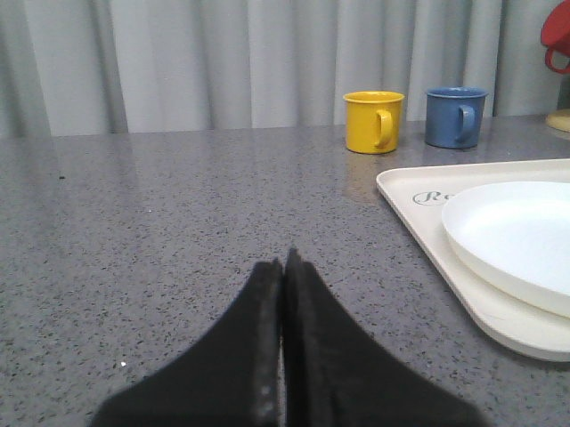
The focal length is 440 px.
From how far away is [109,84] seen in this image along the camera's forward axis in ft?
2.265

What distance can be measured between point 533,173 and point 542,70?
1.143 feet

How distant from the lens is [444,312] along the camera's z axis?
0.253 metres

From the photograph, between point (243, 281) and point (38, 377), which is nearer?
point (38, 377)

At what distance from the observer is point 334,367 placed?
6.9 cm

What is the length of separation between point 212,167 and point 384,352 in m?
0.469

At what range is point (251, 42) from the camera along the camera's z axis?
664mm

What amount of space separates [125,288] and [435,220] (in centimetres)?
24.5

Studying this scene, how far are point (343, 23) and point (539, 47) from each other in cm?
31.9

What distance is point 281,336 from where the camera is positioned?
0.351 ft

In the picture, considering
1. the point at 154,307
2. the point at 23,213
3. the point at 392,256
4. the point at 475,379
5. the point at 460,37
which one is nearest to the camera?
the point at 475,379

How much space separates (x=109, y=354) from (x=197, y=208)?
194 millimetres

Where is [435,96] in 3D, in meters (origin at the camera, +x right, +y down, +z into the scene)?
(0.191, -0.124, 0.560)

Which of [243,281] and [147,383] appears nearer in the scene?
[147,383]

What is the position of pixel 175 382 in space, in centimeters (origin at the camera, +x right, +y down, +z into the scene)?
(-1.6, 2.7, 6.4)

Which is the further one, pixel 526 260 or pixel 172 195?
pixel 172 195

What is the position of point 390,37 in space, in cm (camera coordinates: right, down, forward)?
(16.4, -24.4, 68.7)

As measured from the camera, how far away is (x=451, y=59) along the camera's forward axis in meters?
0.708

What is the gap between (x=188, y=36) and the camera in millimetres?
655

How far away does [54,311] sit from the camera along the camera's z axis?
268 millimetres

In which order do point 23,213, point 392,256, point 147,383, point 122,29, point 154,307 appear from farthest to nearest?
1. point 122,29
2. point 23,213
3. point 392,256
4. point 154,307
5. point 147,383

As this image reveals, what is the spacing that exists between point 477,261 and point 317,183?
8.53 inches

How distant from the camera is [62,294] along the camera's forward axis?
286 millimetres
